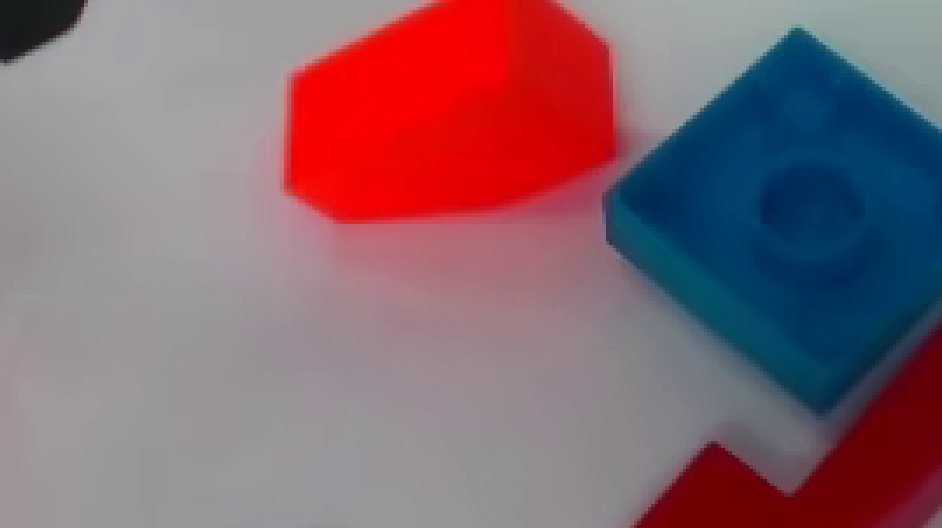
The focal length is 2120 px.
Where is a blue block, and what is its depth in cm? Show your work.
Location: (810, 208)
Endpoints: (693, 116), (927, 311)
Size in the image = √((927 - 693)² + (311 - 116)²) = 305 px
Physical size ≈ 3.4 cm
Depth = focal length × physical size / size in the image = 2120 × 3.4 / 305 = 23.6 cm
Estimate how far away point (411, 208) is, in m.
0.237
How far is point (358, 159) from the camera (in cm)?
23.0
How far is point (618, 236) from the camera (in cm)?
23.2
